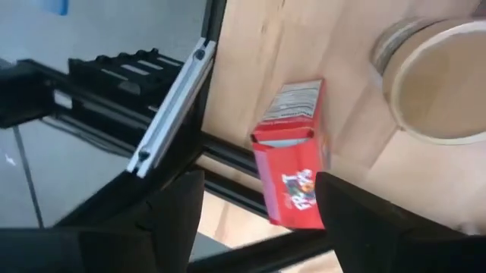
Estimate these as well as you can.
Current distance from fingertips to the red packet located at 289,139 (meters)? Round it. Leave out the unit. 0.03
